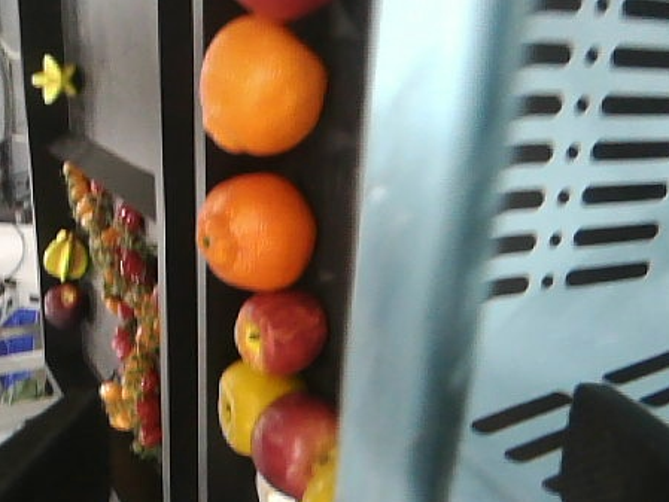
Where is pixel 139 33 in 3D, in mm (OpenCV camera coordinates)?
(-240, -268, 908)

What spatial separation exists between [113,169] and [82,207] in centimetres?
18.9

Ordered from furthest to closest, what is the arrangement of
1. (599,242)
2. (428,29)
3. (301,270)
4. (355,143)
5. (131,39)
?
(131,39)
(301,270)
(355,143)
(599,242)
(428,29)

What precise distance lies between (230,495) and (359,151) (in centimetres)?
37.1

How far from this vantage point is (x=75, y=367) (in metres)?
1.37

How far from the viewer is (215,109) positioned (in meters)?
0.52

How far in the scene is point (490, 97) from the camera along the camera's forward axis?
0.09 m

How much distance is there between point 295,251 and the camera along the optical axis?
21.81 inches

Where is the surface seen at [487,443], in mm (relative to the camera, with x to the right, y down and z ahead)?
(48, 60, 230)

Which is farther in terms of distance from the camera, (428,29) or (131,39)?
(131,39)

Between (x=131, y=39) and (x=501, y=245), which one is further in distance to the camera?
(x=131, y=39)

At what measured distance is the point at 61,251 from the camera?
1.26 m

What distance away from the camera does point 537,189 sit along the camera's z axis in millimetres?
266

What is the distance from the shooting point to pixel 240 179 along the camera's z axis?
56.1 centimetres

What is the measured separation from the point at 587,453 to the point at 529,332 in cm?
17.5

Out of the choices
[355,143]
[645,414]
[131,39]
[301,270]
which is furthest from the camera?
[131,39]

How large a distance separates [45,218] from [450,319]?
52.06 inches

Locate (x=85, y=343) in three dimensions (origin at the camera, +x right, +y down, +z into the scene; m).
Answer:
(-0.465, 0.173, 1.381)

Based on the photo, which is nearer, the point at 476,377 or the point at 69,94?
the point at 476,377

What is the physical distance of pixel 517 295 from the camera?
273mm

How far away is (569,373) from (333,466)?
260 millimetres

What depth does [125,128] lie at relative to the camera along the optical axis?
3.311 ft

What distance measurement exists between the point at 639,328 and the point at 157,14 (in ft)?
1.66
